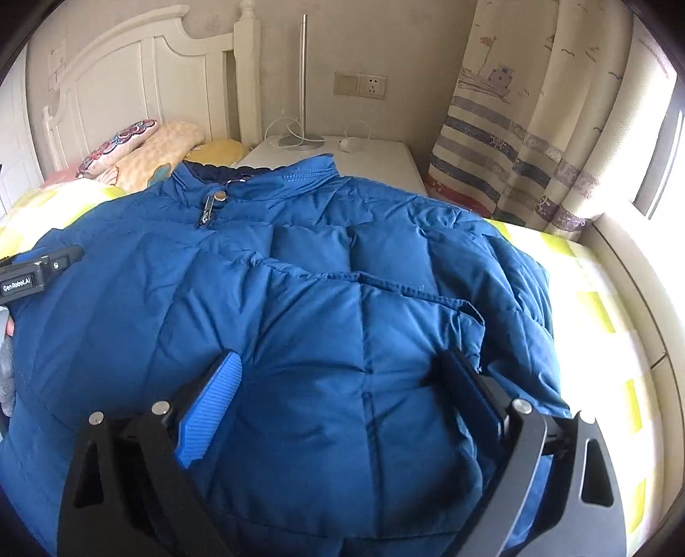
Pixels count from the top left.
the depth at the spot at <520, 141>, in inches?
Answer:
16.8
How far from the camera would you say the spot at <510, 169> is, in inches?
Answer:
17.8
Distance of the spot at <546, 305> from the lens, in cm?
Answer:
13.3
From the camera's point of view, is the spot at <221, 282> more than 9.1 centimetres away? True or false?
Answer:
True.
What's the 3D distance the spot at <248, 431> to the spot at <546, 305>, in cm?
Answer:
18.1
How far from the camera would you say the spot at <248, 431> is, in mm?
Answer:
89
